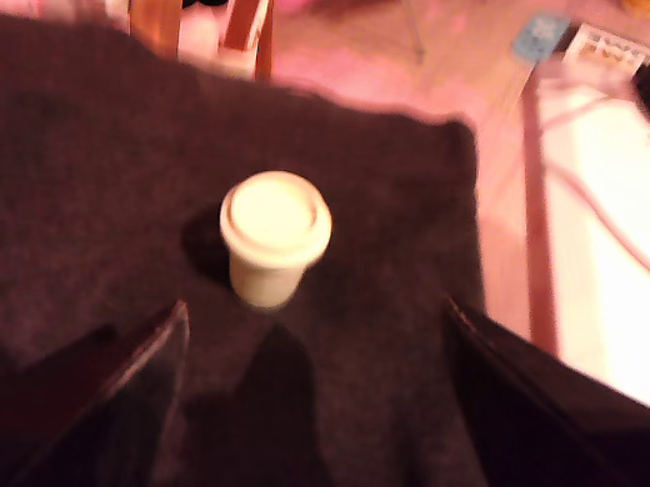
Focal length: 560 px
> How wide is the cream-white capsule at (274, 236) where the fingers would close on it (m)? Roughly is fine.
It measures about 0.03 m.
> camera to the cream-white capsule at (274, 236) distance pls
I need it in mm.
Maybe 174 mm.
